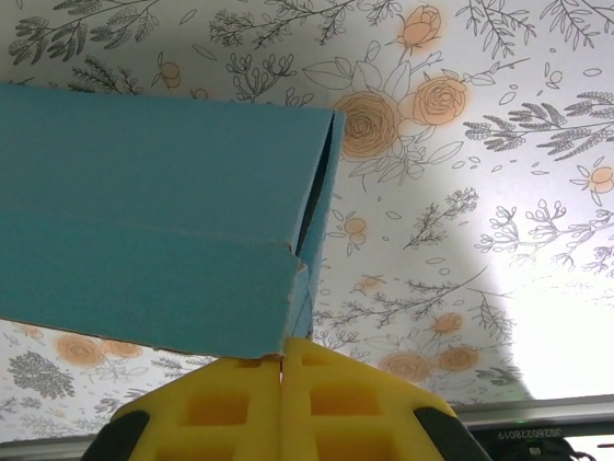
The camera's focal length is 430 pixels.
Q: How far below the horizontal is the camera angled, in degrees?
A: 55°
